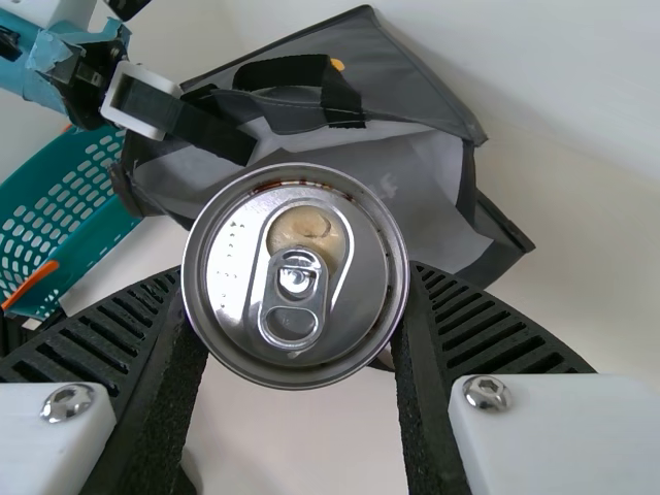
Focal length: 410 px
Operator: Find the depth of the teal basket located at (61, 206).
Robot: 75.8 centimeters
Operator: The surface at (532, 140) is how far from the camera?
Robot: 51.6 centimeters
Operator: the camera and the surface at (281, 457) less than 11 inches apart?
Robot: No
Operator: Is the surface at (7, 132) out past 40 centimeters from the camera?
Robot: Yes
